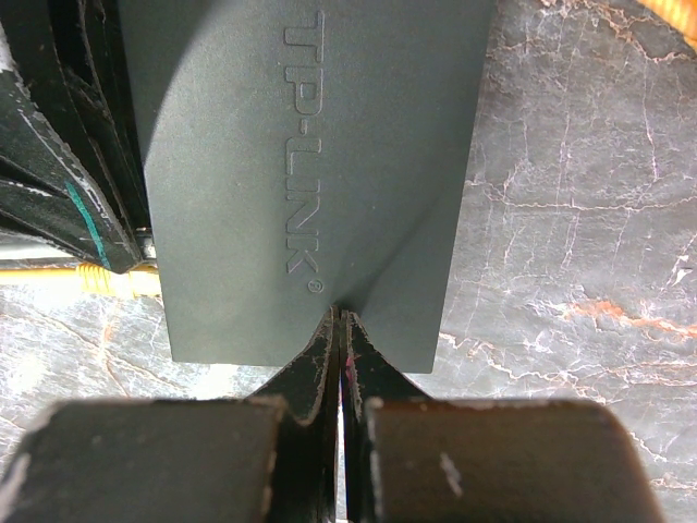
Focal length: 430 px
(1) I need to know which is nearer the camera, pixel (501, 77) or pixel (585, 366). Answer in a sentence.
Solution: The nearer to the camera, of pixel (501, 77) and pixel (585, 366), is pixel (501, 77).
(2) If you measured from the camera, would pixel (587, 190) or pixel (487, 344) be closer? Answer in a sentence.
Solution: Between pixel (487, 344) and pixel (587, 190), the nearer to the camera turns out to be pixel (587, 190).
(3) Work out how far pixel (521, 238) is from the camera's viewpoint. Answer in a sentence.
Solution: The scene depth at pixel (521, 238) is 0.166 metres.
(4) Please determine how far apart pixel (230, 210) and pixel (587, 190) are. Answer in a sentence.
Solution: Going straight from pixel (230, 210) to pixel (587, 190) covers 0.129 metres.
(5) In this picture, how far from the camera is pixel (230, 210)? Answer in a sentence.
Solution: The distance from the camera to pixel (230, 210) is 0.137 metres.
